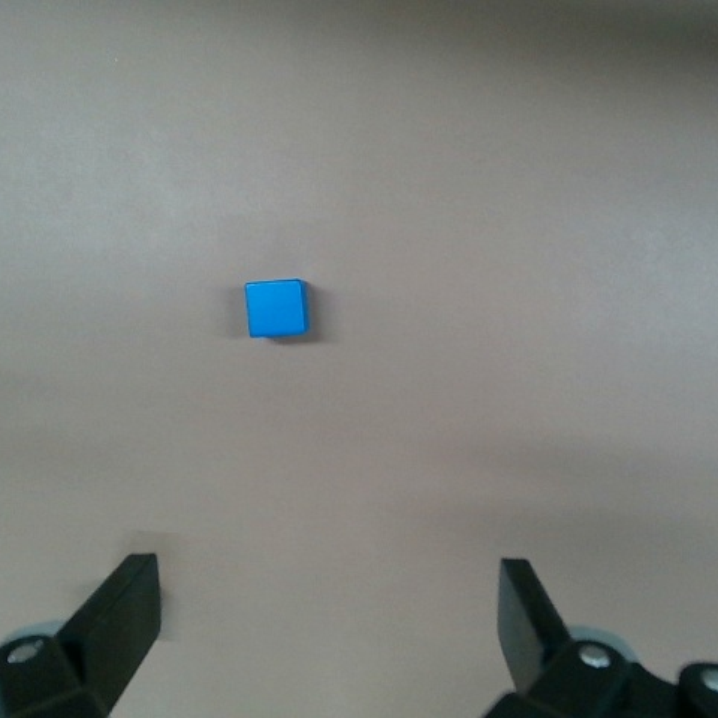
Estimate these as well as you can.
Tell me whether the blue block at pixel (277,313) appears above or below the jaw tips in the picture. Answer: above
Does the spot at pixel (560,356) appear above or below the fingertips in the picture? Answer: above
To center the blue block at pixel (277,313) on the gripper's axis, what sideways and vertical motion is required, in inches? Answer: 2.8 inches left, 2.4 inches up
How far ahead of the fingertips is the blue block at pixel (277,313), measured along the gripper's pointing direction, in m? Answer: 0.365 metres
